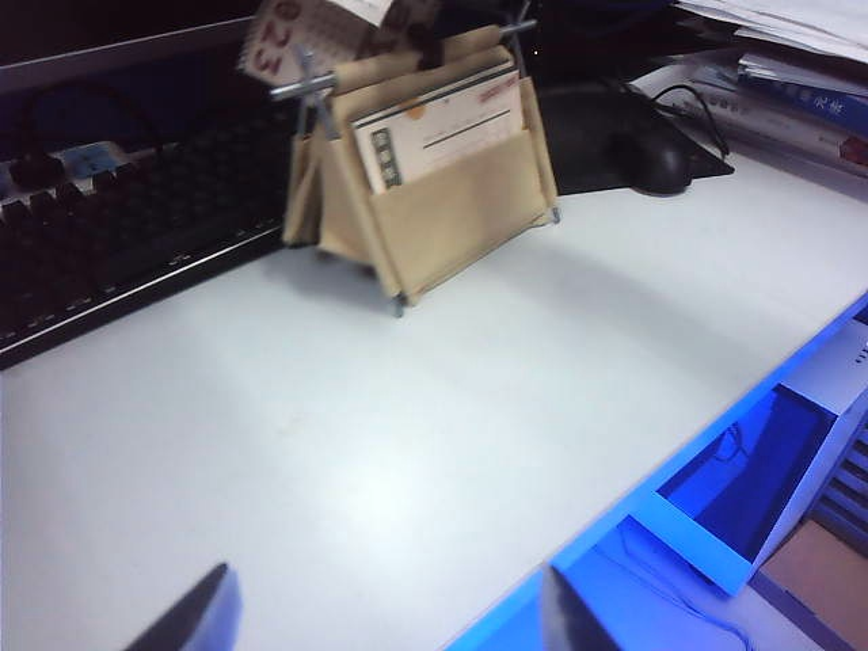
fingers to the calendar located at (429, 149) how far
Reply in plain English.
Distance from the fingertips to the calendar located at (429, 149): 0.348 metres.
